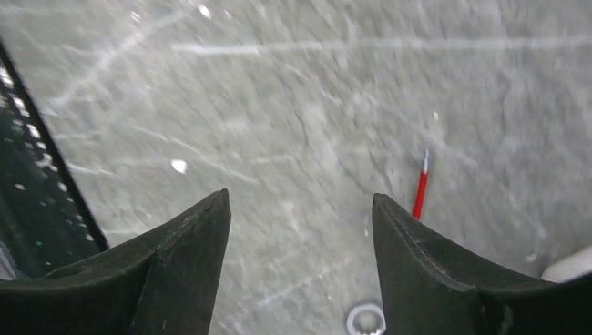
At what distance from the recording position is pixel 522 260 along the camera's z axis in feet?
0.938

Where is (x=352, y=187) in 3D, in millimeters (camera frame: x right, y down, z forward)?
(41, 14, 280)

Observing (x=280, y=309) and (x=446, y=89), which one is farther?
(x=280, y=309)

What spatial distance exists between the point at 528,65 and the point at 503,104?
31mm

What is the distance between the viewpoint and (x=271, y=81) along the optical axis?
26.9 cm

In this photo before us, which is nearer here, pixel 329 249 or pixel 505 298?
pixel 505 298

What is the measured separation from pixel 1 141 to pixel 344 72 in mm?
243

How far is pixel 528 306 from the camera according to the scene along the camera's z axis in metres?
0.043

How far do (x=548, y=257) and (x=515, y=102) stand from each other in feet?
0.389

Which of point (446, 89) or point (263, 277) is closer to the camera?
point (446, 89)

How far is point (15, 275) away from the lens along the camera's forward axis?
11.67 inches

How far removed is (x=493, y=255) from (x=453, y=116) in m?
0.108

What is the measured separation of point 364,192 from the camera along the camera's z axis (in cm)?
28.1

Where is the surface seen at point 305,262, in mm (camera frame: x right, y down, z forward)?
(7, 69, 292)

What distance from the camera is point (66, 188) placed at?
0.287 m

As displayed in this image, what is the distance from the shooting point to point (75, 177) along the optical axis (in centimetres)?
28.6

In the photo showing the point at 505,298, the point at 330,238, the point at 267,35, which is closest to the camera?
the point at 505,298

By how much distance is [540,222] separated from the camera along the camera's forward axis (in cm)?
28.0

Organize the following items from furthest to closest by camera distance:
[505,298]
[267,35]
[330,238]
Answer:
[330,238]
[267,35]
[505,298]

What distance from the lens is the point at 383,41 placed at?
26.1 centimetres

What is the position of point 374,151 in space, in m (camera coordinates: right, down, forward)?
(0.055, -0.011, 0.275)

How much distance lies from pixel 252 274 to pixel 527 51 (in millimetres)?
250

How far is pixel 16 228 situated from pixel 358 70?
0.267 m
